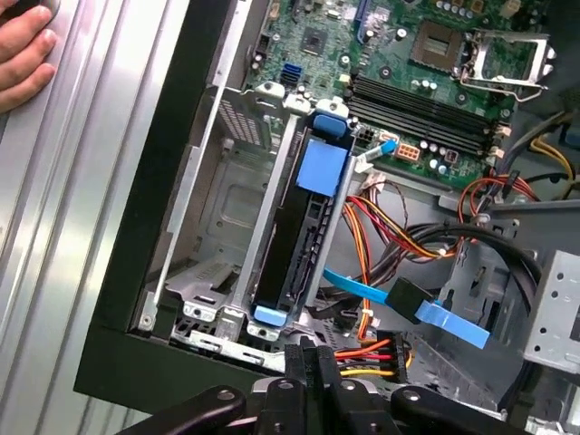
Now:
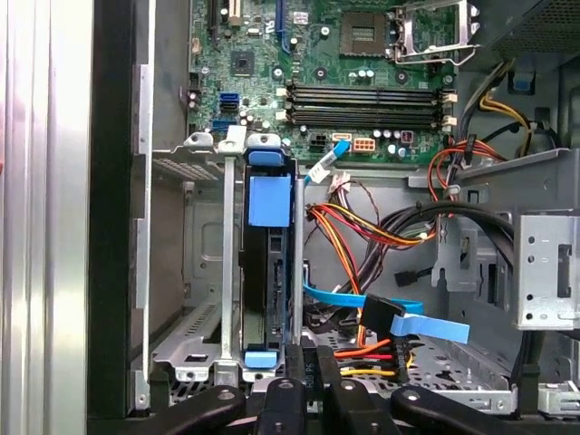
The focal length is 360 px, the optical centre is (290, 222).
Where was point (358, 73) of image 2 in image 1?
[421, 83]
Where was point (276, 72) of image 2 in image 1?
[344, 58]
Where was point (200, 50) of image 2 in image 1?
[277, 16]
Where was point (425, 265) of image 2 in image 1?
[432, 286]
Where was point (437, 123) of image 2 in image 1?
[483, 152]
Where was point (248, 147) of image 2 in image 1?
[316, 109]
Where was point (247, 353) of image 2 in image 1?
[258, 307]
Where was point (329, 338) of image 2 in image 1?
[325, 326]
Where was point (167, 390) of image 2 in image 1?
[173, 318]
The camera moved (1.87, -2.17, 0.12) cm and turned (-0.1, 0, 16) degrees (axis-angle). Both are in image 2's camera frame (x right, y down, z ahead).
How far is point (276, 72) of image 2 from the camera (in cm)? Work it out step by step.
In image 1: (344, 58)
Lens distortion: small
Corrected for the turn = (344, 58) rotated by (0.1, 0, -16) degrees = (297, 49)
Shift in y = 49 − 72 = -23 px
Pixels from centre = 49 − 222 = -173 px
Depth = (focal length × move down − pixels from centre × move ahead) ÷ shift = (360 × (-2.17) − (-173) × 0.12) ÷ (-23) = (-781.2 − (-20.76)) ÷ (-23) = -760.44 ÷ (-23) = 33.1 cm
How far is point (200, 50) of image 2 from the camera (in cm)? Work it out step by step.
In image 1: (277, 16)
Lens distortion: small
Corrected for the turn = (277, 16) rotated by (0.1, 0, -16) degrees = (221, 27)
Shift in y = 27 − 50 = -23 px
Pixels from centre = 27 − 222 = -195 px
Depth = (focal length × move down − pixels from centre × move ahead) ÷ shift = (360 × (-2.17) − (-195) × 0.12) ÷ (-23) = (-781.2 − (-23.4)) ÷ (-23) = -757.8 ÷ (-23) = 32.9 cm
